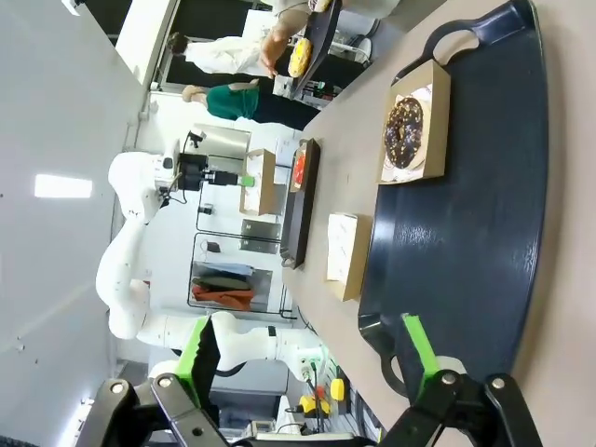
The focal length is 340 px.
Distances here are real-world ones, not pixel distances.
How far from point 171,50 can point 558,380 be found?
104.06 inches

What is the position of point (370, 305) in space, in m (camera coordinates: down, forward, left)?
(0.106, 0.463, -0.095)

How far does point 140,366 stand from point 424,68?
460.1cm

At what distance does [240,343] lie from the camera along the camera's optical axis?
40.23 inches

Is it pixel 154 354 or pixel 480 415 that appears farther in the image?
pixel 154 354

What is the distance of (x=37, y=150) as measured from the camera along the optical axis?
175.1cm

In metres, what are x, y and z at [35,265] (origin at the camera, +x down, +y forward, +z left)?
(0.254, 1.916, 1.946)

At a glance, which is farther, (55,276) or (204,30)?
(204,30)

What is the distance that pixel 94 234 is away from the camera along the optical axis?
9.689 feet

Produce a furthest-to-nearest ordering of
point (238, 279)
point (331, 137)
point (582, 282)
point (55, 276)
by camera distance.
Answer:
point (238, 279) → point (55, 276) → point (331, 137) → point (582, 282)

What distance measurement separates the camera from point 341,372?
2.886 feet

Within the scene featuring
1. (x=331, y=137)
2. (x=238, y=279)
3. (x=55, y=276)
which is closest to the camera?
(x=331, y=137)

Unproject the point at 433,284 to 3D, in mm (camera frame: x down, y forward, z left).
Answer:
(59, 348, -143)

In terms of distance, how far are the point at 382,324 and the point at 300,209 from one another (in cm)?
57.7

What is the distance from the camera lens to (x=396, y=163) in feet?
1.354

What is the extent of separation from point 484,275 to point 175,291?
417.6cm

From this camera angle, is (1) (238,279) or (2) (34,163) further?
(1) (238,279)

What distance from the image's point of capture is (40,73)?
1525 millimetres

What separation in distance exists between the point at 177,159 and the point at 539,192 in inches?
27.79

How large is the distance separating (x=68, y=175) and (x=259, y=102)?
1701 millimetres

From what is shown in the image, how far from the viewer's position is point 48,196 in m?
2.011

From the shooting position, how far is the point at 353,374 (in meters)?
0.513

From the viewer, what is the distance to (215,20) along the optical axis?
3.553 m
